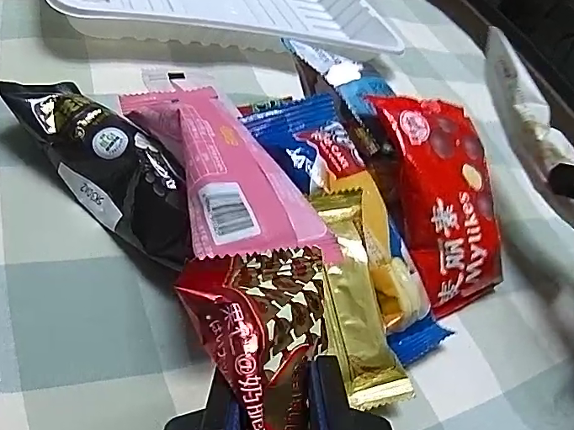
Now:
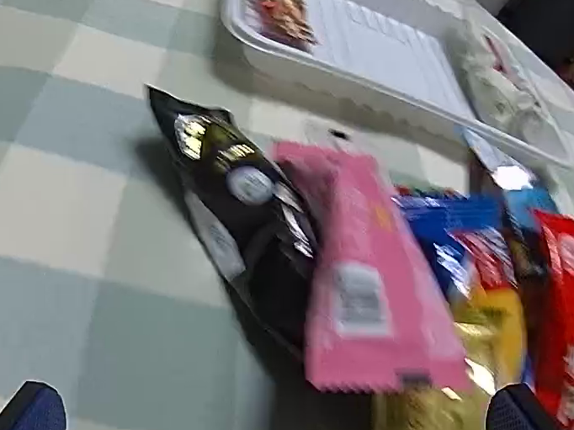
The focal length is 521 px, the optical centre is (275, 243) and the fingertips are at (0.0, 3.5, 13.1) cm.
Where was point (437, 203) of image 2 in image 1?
[277, 112]
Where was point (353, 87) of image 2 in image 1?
[177, 29]
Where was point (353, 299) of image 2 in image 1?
[222, 213]
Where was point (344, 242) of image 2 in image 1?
[202, 168]
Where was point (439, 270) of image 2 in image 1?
[292, 170]
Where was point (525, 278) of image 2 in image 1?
[373, 158]
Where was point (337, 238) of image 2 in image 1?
[195, 166]
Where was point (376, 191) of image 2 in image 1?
[220, 116]
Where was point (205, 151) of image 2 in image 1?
[62, 123]
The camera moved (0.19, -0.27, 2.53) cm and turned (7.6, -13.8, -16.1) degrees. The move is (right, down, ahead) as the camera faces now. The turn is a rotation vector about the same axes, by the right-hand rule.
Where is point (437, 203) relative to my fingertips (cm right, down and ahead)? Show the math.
Match in image 1: (277, 112)
Lens distortion: small
Corrected for the turn = (277, 112) rotated by (-7.6, 13.8, 16.1) degrees = (430, 203)
Disparity in x = 430 - 437 = -7 px, too small to triangulate
Depth ≈ 23.0 cm
Right of the camera ≈ 7.4 cm
Down from the camera ≈ -1.8 cm
From the fingertips = (right, down, depth) - fingertips = (7.4, -1.8, 23.0) - (0.0, 3.5, 13.1) = (7.4, -5.3, 9.9) cm
Is that point where the fingertips would close? no
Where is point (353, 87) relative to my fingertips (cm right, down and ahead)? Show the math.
Match in image 1: (177, 29)
Lens distortion: too large to triangulate
Depth ≈ 31.5 cm
Right of the camera ≈ 4.9 cm
Down from the camera ≈ -9.8 cm
From the fingertips = (right, down, depth) - fingertips = (4.9, -9.8, 31.5) - (0.0, 3.5, 13.1) = (4.9, -13.3, 18.4) cm
Is that point where the fingertips would close? no
